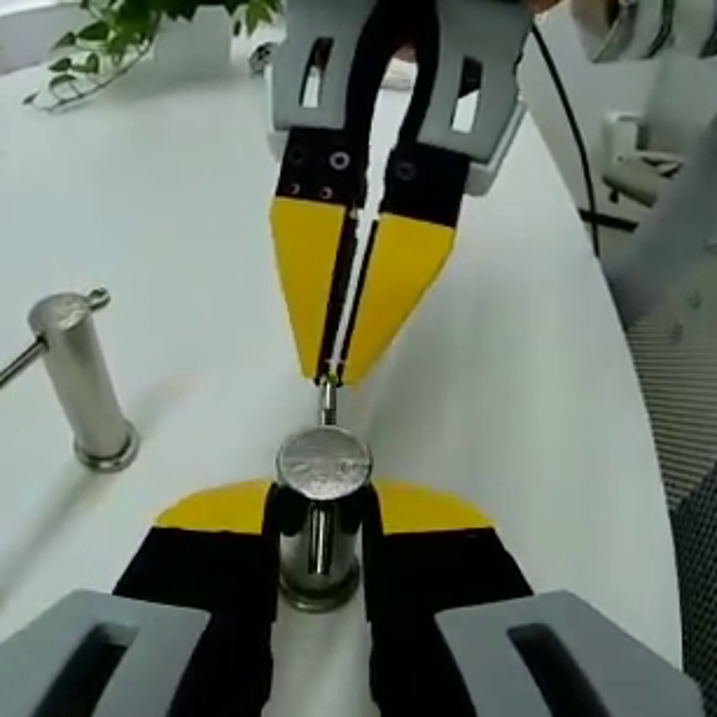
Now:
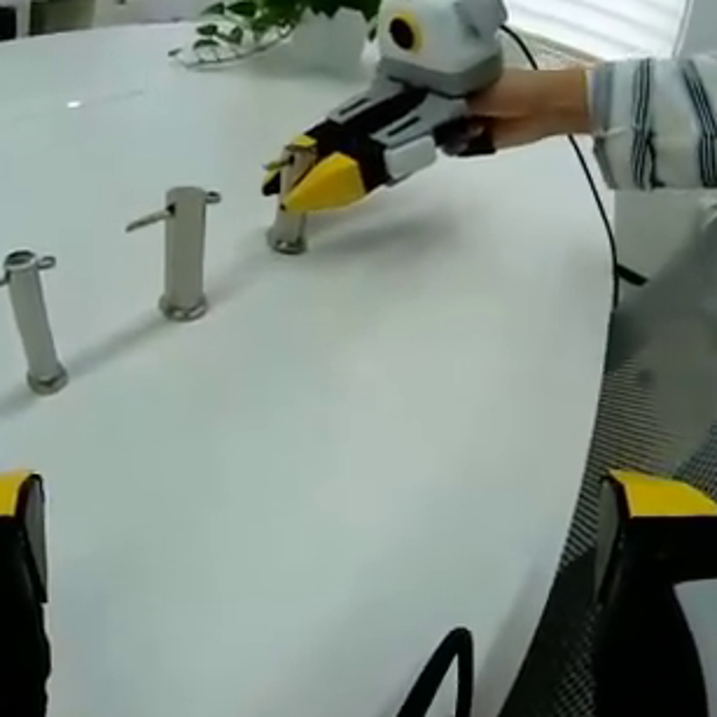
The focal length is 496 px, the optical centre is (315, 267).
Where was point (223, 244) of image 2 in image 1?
[137, 338]
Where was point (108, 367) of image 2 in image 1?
[45, 564]
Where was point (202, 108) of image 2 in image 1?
[70, 155]
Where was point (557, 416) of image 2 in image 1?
[606, 435]
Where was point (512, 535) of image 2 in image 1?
[617, 609]
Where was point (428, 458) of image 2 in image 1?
hidden
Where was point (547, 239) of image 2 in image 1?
[500, 208]
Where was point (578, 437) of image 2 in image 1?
[637, 452]
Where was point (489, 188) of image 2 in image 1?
hidden
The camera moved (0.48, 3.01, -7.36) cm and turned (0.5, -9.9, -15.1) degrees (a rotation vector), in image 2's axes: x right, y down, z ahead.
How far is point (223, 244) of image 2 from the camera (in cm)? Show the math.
Same point in image 1: (137, 338)
Lens distortion: too large to triangulate
Depth by eye: about 31.2 cm
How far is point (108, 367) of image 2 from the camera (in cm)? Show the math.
Same point in image 1: (45, 564)
Lens distortion: too large to triangulate
Depth by eye: about 20.8 cm
